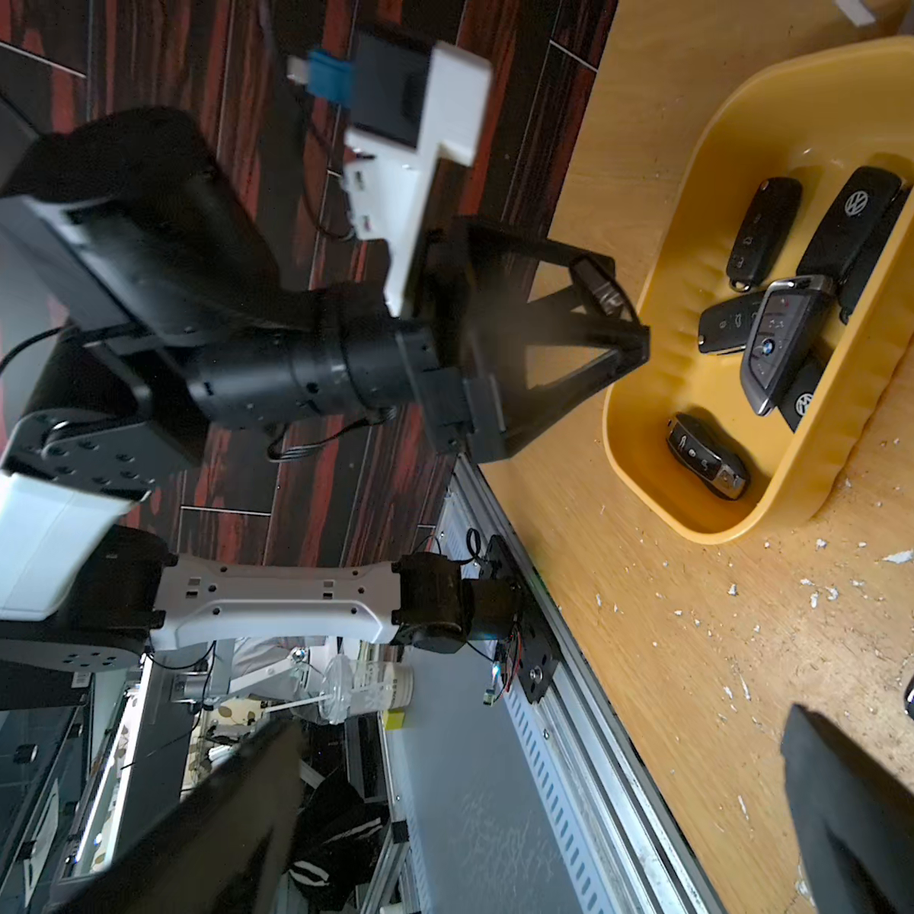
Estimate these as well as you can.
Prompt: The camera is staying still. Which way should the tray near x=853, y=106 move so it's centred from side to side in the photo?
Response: Left.

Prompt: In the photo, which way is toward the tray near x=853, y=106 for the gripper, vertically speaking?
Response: Up.

